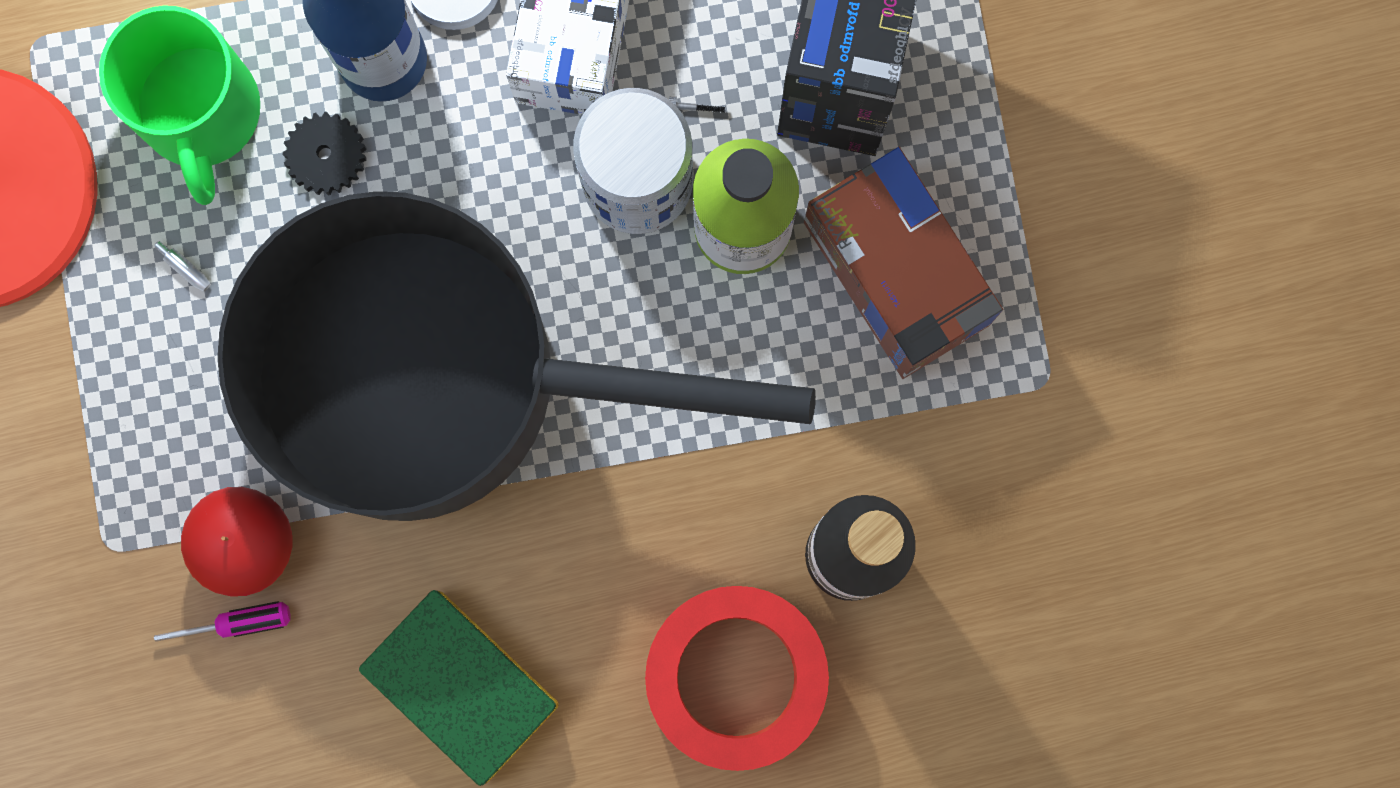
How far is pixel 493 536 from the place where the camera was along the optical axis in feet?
5.009

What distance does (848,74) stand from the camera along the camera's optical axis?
1.387 m

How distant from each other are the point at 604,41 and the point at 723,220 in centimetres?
15.7

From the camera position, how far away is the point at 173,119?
1553 mm

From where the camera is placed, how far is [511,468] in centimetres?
150.5

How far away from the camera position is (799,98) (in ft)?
4.726

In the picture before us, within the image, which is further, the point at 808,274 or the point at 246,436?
the point at 808,274

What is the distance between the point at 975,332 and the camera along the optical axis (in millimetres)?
1517

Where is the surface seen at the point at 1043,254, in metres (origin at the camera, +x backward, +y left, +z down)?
(-1.547, -0.228, -0.093)

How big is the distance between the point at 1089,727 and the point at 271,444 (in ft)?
1.838

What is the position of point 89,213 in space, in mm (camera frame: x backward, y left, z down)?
(-1536, 403, -119)

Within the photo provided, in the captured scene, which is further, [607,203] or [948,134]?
[948,134]

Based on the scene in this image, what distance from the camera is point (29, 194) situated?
1533 millimetres

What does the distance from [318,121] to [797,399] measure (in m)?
0.394

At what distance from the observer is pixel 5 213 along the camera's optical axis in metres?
1.532

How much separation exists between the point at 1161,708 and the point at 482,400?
0.487m
